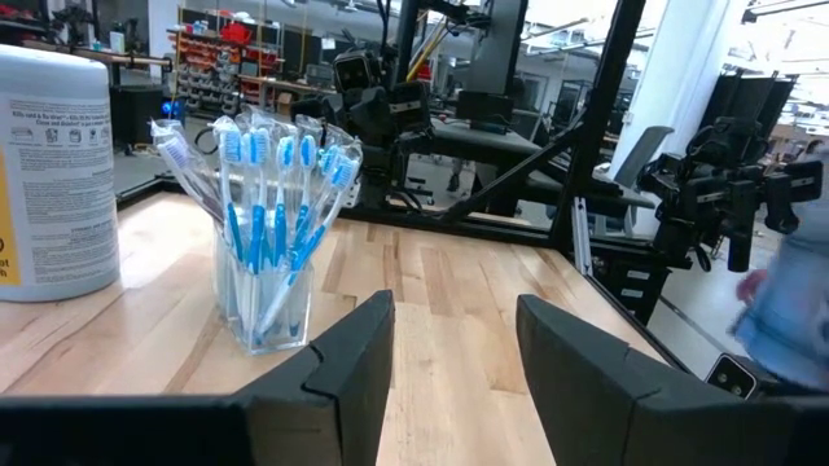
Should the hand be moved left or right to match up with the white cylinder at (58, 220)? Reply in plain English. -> To line up with the white cylinder at (58, 220), the gripper must shift left.
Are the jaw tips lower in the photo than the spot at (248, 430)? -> No.
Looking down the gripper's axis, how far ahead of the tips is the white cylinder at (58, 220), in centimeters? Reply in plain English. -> The approach depth from the fingertips to the white cylinder at (58, 220) is about 19.9 centimeters.
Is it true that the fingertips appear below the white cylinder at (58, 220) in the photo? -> Yes.
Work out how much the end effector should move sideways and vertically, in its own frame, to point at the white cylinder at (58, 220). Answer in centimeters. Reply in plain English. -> Aligning the claw with the white cylinder at (58, 220) in the end effector's frame takes 28.0 centimeters to the left and 3.9 centimeters down.
